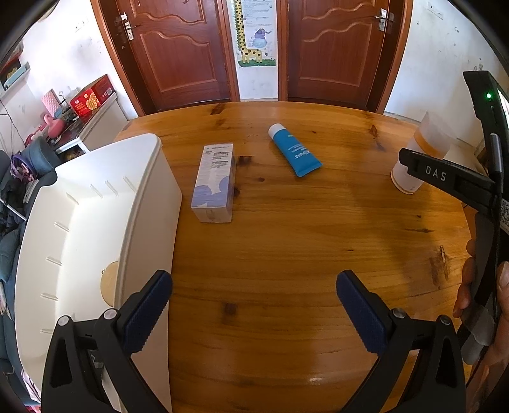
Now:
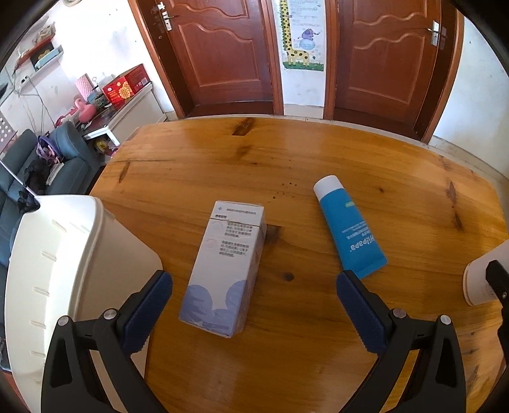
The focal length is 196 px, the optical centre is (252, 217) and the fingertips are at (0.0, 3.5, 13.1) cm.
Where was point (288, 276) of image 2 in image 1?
[260, 179]
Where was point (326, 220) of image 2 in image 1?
[279, 148]
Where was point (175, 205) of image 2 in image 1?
[177, 158]
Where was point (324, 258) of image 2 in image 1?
[281, 168]
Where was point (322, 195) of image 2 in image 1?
[273, 134]
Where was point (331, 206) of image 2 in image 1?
[280, 138]
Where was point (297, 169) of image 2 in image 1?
[257, 127]
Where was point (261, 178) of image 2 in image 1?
[235, 134]
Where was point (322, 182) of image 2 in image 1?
[272, 127]
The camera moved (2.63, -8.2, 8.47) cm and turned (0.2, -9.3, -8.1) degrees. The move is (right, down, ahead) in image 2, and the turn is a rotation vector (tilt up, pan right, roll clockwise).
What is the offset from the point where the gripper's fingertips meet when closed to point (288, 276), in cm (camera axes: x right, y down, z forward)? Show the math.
Match in image 1: (260, 179)
Lens distortion: small
With the camera's turn undone = (260, 179) rotated by (-0.2, 9.3, 8.1) degrees = (298, 183)
Disparity in y = 183 - 276 = -93 px
Pixels from centre = 183 - 217 = -34 px
Depth = (focal length * move down - pixels from centre * move ahead) / disparity = (196 * (-8.2) - (-34) * 8.47) / (-93) = (-1607.2 - (-287.98)) / (-93) = -1319.22 / (-93) = 14.2 cm
Right of the camera: about 2.7 cm
Down from the camera: about 4.4 cm
Offset = (right, down, depth) - fingertips = (2.7, 4.4, 14.2) - (0.0, 3.5, 13.1) = (2.7, 0.9, 1.1) cm
Between the fingers? maybe
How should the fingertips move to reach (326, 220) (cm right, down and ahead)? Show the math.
Match in image 1: (279, 148)
Lens distortion: too large to triangulate
Depth: about 14.1 cm
Right of the camera: about 5.6 cm
Down from the camera: about 0.2 cm
Offset = (right, down, depth) - fingertips = (5.6, 0.2, 14.1) - (0.0, 3.5, 13.1) = (5.6, -3.3, 1.0) cm
Between the fingers? no
